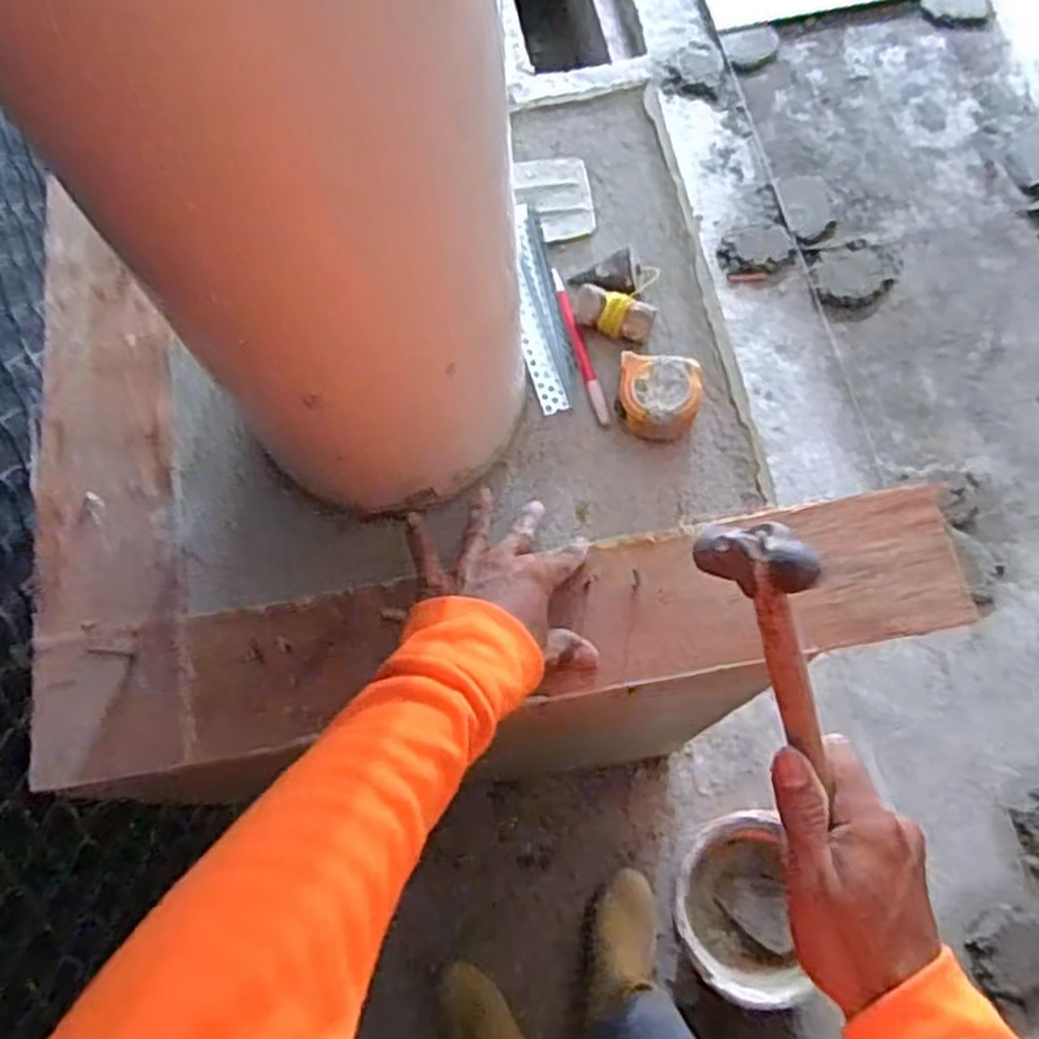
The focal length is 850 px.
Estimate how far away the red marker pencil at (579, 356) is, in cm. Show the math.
Opposite edges: (551, 270), (607, 426)
Real size parallel to the image plane ≈ 13.3 cm
Apparent size = √((607 − 551)² + (426 − 270)²) = 166 px
Distance = focal length × real size ÷ apparent size = 850 × 13.3 ÷ 166 = 68.1 cm
